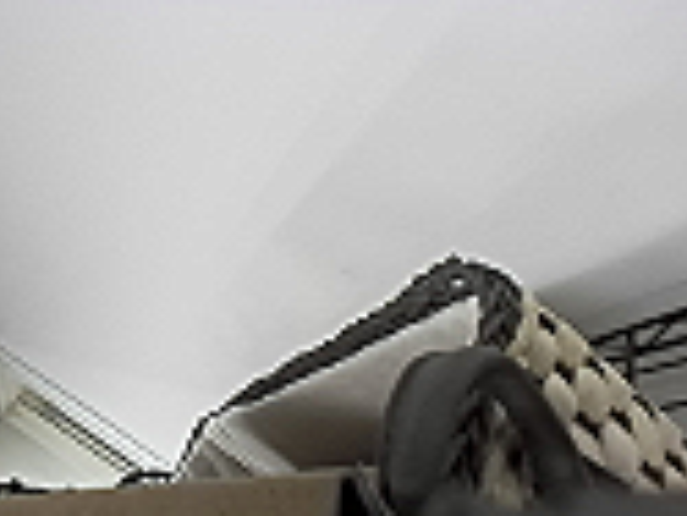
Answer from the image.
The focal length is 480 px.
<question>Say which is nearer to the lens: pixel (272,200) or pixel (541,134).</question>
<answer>Pixel (541,134)</answer>
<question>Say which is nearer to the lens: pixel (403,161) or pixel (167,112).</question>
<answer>Pixel (403,161)</answer>
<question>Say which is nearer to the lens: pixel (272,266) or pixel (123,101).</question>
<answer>Pixel (123,101)</answer>
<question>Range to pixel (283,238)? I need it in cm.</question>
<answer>52.4 cm</answer>
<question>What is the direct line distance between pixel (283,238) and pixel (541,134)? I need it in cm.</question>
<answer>28.5 cm</answer>
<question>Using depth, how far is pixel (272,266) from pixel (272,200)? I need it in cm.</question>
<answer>10.5 cm</answer>
